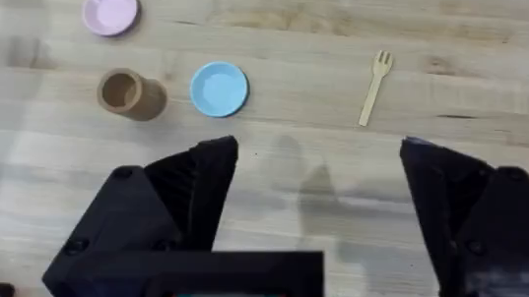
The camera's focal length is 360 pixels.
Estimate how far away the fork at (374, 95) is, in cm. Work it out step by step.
Real size ≈ 10.5 cm
Edge pixels: (368, 123), (385, 51)
Apparent size = √((385 − 368)² + (123 − 51)²) = 74 px
Depth = focal length × real size / apparent size = 360 × 10.5 / 74 = 51.1 cm
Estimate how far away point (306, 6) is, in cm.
52.4
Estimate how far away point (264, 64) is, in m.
0.509
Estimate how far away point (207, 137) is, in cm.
49.0
